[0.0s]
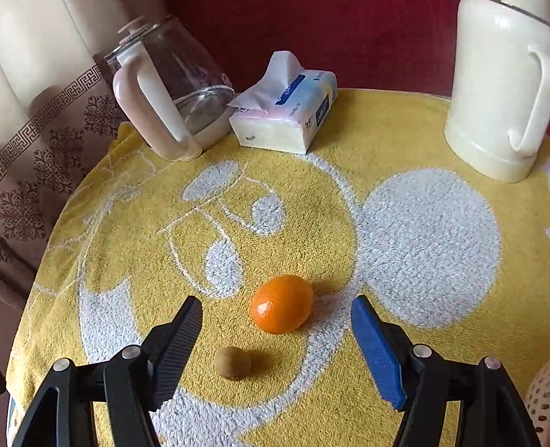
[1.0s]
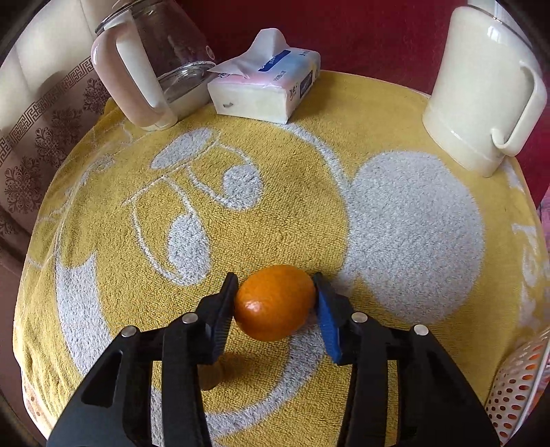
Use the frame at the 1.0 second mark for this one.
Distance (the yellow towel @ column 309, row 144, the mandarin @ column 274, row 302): 5.5 inches.
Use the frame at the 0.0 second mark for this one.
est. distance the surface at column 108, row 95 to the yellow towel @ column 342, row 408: 31.4 inches.
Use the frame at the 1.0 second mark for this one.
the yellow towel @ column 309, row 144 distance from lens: 6.9 inches.
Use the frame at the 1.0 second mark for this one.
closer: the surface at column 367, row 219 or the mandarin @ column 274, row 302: The mandarin @ column 274, row 302.
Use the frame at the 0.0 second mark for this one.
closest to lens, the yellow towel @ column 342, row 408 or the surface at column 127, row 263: The yellow towel @ column 342, row 408.
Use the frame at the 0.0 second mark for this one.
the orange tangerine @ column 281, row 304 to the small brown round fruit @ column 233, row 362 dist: 2.0 inches.
